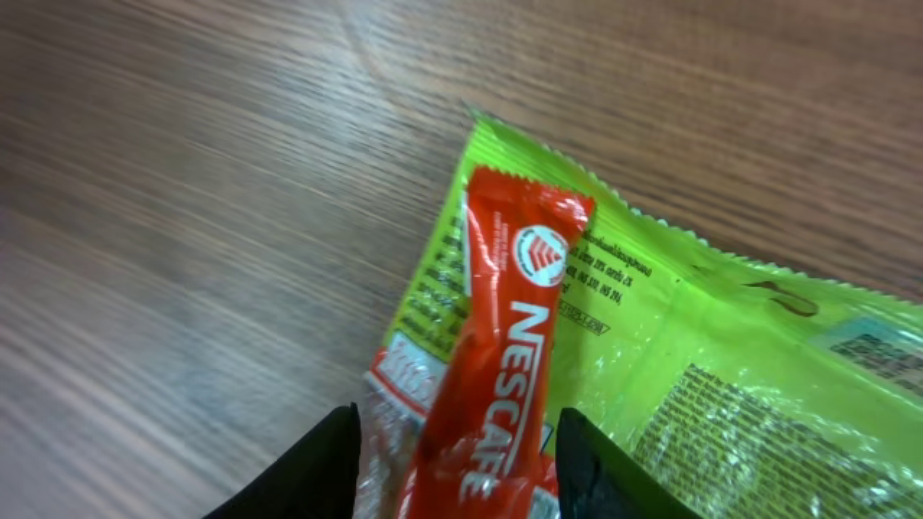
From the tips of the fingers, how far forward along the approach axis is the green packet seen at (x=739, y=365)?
about 0.021 metres
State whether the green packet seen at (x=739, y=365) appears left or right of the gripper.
right
